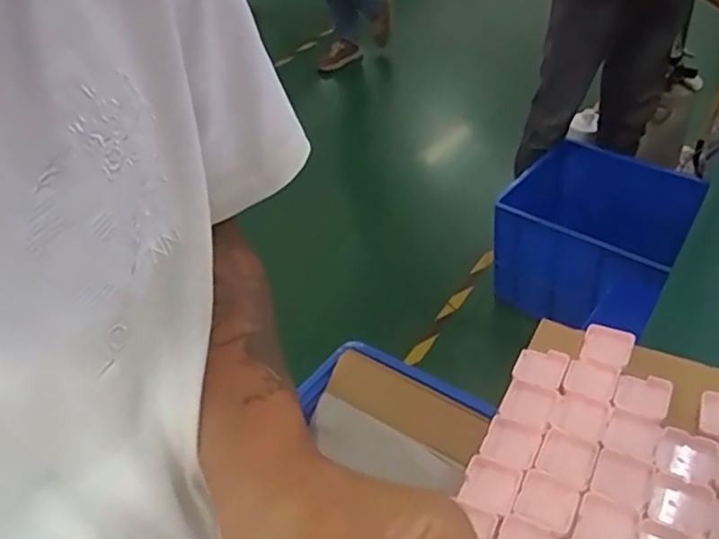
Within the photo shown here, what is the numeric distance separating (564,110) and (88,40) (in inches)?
72.28

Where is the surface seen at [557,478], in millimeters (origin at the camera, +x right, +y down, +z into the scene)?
(221, 233, 722)

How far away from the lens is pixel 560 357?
0.84 metres

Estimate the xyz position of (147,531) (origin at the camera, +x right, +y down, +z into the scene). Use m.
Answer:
(-0.099, 0.124, 0.318)

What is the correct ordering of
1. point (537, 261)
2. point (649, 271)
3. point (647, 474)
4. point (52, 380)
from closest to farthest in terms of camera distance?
point (52, 380), point (647, 474), point (649, 271), point (537, 261)

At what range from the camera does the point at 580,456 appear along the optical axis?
736mm

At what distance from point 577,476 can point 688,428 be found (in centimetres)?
14.9

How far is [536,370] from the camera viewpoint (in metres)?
0.83

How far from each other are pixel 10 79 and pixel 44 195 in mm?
40

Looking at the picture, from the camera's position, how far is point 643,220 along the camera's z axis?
6.513ft

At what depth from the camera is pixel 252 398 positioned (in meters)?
0.33

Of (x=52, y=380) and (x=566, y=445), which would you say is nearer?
(x=52, y=380)

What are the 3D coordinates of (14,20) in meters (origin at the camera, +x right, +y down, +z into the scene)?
(-0.115, -0.083, 0.228)

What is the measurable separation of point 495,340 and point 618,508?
53.19 inches

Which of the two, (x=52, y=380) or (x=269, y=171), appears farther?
(x=269, y=171)

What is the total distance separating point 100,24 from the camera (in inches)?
10.13

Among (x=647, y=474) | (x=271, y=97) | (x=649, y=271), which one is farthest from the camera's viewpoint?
(x=649, y=271)

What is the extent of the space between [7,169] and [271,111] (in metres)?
0.20

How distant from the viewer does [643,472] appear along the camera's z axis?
0.71 m

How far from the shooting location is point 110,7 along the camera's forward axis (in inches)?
10.33

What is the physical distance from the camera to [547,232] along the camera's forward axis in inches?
69.00

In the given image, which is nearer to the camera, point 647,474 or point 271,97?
point 271,97

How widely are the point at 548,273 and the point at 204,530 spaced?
157.3cm
